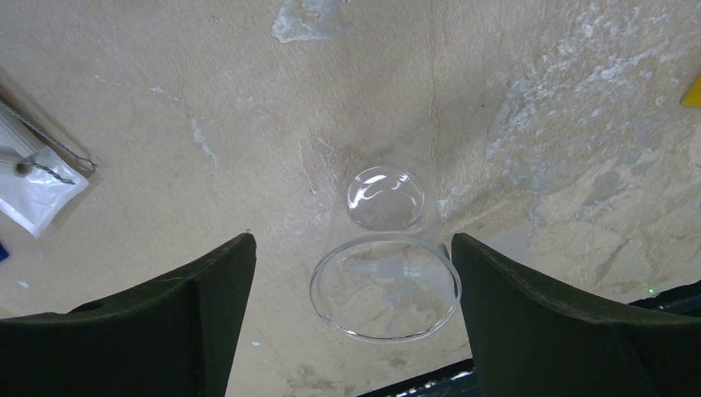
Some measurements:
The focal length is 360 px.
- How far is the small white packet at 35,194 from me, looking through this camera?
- 0.199 m.
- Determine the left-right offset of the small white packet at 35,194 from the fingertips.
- Left: 0.179 m.
